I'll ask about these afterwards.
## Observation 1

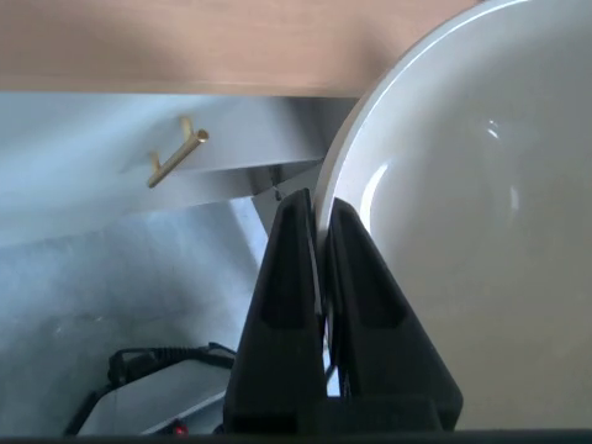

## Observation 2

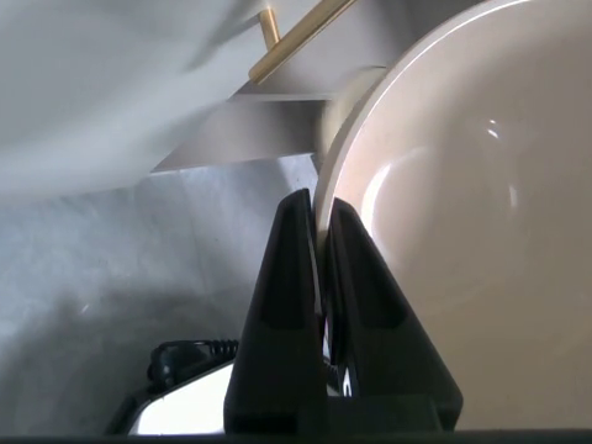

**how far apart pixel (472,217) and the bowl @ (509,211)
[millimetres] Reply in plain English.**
The distance separating pixel (472,217) and the bowl @ (509,211) is roughly 16mm.

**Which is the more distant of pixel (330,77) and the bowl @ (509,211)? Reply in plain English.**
Of pixel (330,77) and the bowl @ (509,211), the more remote from the camera is pixel (330,77).

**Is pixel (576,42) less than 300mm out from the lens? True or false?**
true

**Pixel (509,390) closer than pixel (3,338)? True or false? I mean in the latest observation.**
true

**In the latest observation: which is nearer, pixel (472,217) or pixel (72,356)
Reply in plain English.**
Looking at pixel (472,217) and pixel (72,356), the camera sits closer to pixel (472,217).

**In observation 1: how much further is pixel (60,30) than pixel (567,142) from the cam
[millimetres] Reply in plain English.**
The depth gap between pixel (567,142) and the farther pixel (60,30) is 33mm.

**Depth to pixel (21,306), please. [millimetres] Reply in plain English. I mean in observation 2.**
Measured from the camera, pixel (21,306) is 573mm away.

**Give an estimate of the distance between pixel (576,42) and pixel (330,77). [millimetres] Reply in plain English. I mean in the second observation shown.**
The segment joining pixel (576,42) and pixel (330,77) has a length of 395mm.

